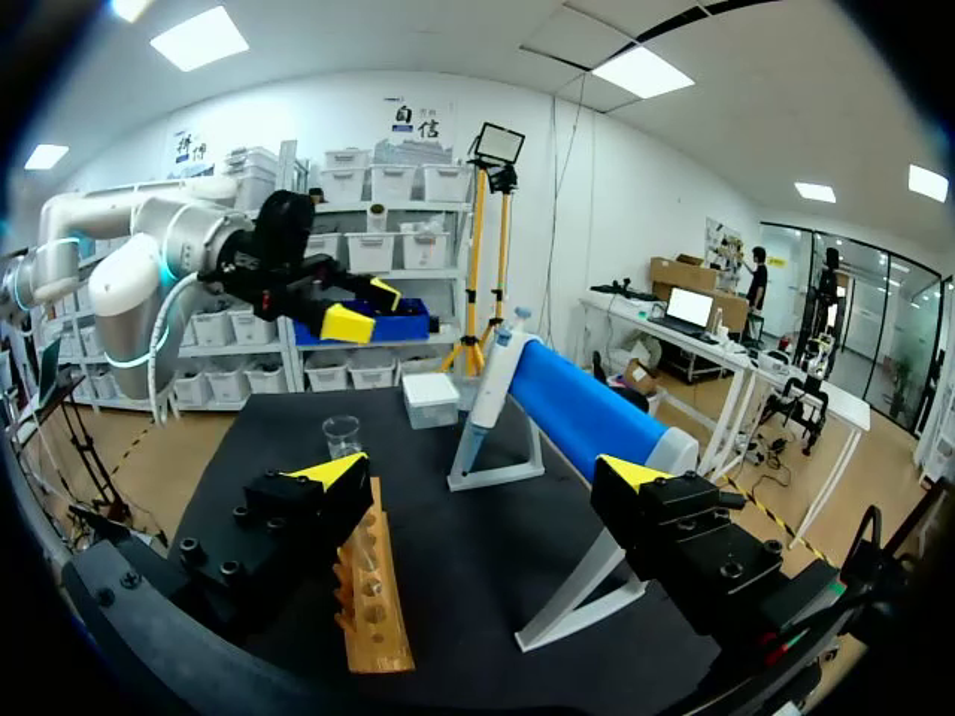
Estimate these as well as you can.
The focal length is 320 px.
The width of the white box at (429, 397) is 11 cm.
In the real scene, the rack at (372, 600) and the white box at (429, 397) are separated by 45 cm, point to point.
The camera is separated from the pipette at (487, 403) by 36 cm.
